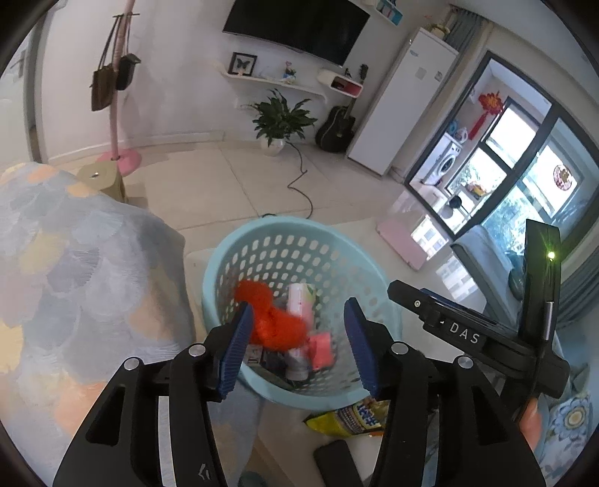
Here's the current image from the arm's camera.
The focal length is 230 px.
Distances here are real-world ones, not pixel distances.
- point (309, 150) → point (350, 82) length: 0.78 m
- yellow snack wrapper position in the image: (348, 419)
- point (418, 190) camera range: 2.56 m
